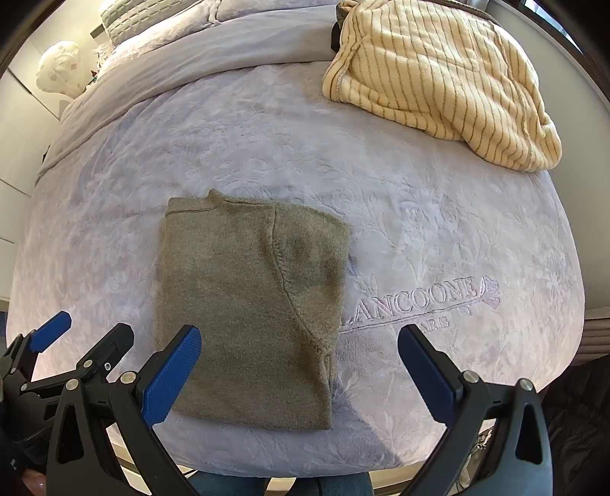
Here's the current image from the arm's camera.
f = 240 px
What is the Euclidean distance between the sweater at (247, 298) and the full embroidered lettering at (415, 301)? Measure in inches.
about 8.1 in
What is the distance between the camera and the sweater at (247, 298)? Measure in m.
about 0.259 m
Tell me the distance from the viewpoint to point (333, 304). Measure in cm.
about 24.9 cm
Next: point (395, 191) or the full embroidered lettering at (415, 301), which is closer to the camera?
the full embroidered lettering at (415, 301)
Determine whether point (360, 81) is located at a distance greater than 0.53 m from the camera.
no
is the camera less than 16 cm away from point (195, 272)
no
